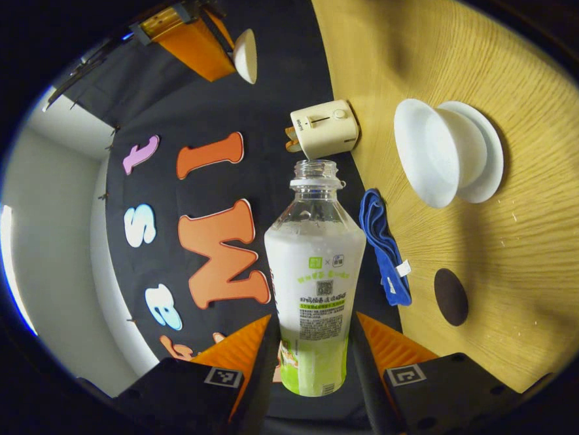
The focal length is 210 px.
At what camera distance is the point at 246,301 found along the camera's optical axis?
62.4cm

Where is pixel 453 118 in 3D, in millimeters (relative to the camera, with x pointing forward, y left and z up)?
(75, -87, 63)

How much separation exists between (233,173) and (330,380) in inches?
28.67

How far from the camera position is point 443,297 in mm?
212

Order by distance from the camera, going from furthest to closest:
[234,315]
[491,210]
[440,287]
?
[234,315] > [440,287] > [491,210]

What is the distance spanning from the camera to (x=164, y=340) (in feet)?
2.46

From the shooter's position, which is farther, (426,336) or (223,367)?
(426,336)

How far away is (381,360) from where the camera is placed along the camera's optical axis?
7.1 cm

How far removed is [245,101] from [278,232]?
83.6cm

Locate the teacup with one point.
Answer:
[439, 152]

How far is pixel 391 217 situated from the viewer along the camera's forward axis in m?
0.42

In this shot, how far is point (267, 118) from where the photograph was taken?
72.0 cm

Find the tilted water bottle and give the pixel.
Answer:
(314, 273)

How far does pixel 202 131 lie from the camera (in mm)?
764

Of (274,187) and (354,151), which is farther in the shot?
(274,187)

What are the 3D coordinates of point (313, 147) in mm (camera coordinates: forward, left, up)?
(509, -59, 204)

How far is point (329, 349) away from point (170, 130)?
1059 mm

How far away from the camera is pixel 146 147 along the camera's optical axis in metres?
0.79

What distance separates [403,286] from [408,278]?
3.5 centimetres
